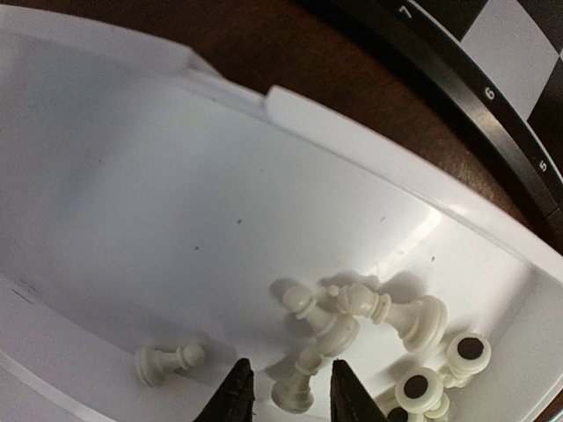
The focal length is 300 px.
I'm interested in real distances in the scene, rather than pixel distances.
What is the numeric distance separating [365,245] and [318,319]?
0.027 meters

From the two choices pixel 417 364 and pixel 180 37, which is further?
pixel 417 364

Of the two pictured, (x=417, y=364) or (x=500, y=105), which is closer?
(x=500, y=105)

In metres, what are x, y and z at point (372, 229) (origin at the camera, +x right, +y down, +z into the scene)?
(0.025, 0.003, 0.087)

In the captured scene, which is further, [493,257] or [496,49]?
[493,257]

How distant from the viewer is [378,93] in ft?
0.261

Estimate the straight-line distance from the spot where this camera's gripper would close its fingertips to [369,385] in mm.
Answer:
36

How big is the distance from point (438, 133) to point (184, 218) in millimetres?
83

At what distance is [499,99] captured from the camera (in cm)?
6.5

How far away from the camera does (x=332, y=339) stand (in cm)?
8.6

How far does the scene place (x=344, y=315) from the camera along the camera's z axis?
0.088 m

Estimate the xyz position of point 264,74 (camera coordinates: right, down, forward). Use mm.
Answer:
(-7, -41, 78)

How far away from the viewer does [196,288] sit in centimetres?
9.1

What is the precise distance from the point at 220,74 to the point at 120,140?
36 millimetres

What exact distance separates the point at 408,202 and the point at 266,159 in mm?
44

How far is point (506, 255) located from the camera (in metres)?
0.091

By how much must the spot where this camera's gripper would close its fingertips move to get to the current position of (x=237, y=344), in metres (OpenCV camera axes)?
(-0.019, -0.009, 0.004)

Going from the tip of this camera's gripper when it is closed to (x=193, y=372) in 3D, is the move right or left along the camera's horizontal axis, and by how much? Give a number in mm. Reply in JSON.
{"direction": "left", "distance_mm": 38}

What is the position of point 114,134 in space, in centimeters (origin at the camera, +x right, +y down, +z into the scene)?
(-5.3, -2.6, 7.7)

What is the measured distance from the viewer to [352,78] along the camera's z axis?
78mm

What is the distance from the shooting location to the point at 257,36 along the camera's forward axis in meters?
0.075

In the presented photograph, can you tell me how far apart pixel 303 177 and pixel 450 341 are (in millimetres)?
88

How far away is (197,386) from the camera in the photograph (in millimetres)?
100
